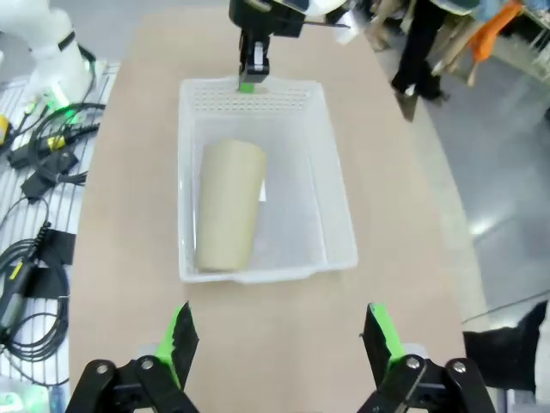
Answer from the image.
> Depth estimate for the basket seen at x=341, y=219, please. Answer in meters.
Depth: 0.401 m.
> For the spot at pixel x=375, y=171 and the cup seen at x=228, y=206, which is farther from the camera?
Probably the spot at pixel x=375, y=171.
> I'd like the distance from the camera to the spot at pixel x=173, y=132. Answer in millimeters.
It's roughly 484 mm from the lens.
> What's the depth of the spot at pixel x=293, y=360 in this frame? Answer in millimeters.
The camera is 377 mm from the spot at pixel x=293, y=360.
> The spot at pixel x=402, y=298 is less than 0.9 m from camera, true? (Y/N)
Y
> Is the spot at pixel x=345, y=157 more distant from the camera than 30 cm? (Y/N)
Y
